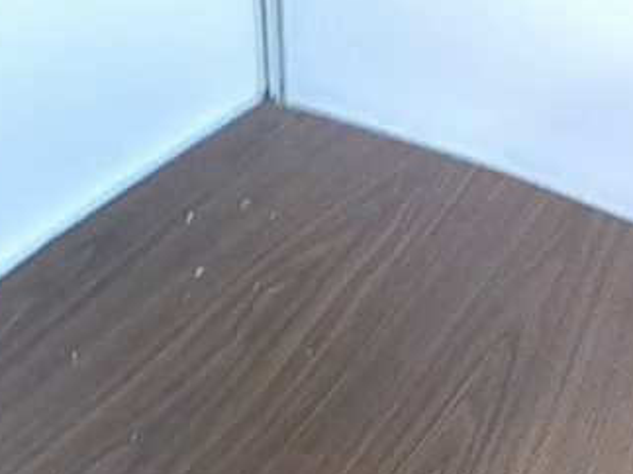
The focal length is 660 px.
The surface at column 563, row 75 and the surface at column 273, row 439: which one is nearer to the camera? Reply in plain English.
Checking the surface at column 563, row 75 against the surface at column 273, row 439, the one with less depth is the surface at column 273, row 439.

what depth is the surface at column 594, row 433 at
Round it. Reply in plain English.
Relative to the camera, the surface at column 594, row 433 sits at a depth of 18 inches.

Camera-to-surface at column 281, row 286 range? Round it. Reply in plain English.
The camera sees the surface at column 281, row 286 at a depth of 22 inches.

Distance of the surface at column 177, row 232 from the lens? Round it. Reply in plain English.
From the look of it, the surface at column 177, row 232 is 25 inches from the camera.

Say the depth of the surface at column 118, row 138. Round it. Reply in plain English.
The image puts the surface at column 118, row 138 at a depth of 28 inches.

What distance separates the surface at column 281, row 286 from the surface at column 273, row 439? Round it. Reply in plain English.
The surface at column 281, row 286 and the surface at column 273, row 439 are 6 inches apart.

